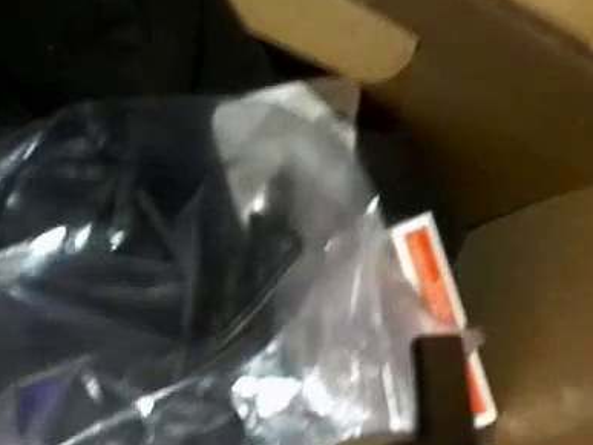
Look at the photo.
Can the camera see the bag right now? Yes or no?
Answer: Yes.
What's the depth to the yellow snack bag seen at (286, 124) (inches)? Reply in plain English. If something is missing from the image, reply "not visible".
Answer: not visible
